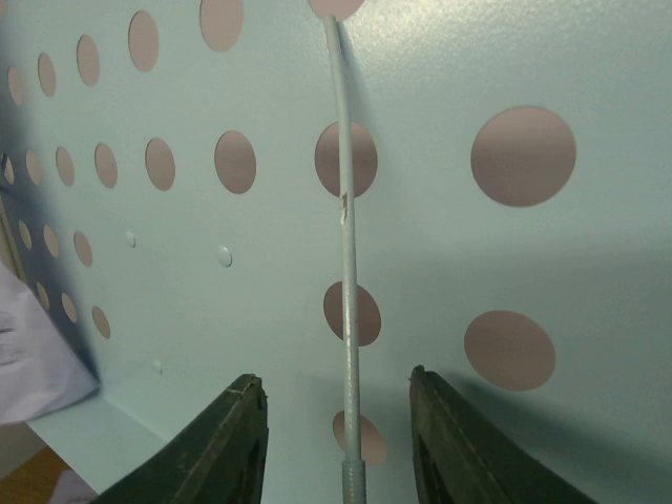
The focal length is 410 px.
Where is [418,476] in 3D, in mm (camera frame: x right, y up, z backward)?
(17, -47, -86)

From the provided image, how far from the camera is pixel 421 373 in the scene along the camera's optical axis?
87 mm

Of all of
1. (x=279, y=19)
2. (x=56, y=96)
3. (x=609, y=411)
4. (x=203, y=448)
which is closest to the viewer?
(x=203, y=448)

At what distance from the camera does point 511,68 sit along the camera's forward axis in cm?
7.8

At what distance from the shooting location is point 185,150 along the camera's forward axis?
0.469 feet

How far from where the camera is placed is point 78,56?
170 millimetres

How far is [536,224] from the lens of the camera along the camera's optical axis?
0.081m

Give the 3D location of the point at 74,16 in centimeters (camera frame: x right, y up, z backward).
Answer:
(-10.7, 9.6, -16.5)

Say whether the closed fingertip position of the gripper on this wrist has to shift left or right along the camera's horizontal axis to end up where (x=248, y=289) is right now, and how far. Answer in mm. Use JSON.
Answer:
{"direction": "left", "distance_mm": 31}

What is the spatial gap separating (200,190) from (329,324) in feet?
0.218

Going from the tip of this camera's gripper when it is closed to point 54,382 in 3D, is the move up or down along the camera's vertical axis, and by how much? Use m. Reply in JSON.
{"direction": "down", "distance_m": 0.045}

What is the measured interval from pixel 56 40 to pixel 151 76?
0.073 m

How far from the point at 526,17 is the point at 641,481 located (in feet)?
0.304

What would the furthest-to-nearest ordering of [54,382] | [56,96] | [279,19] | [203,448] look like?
[54,382], [56,96], [279,19], [203,448]

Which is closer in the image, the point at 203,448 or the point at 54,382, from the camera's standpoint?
the point at 203,448

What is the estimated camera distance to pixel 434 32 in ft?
0.278

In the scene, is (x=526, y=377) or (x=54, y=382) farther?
(x=54, y=382)

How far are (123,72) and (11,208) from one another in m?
0.180

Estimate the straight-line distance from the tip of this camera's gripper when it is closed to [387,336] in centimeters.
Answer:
2.2

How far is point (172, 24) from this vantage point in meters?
0.132

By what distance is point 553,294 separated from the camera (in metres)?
0.082

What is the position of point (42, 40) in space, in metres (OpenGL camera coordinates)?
(-0.134, 0.097, -0.185)

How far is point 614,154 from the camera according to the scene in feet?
0.235

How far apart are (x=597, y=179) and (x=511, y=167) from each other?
1.5 centimetres

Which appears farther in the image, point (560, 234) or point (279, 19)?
point (279, 19)

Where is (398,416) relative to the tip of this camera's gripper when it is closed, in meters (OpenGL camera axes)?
(0.017, -0.013, -0.019)

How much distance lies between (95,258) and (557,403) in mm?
213
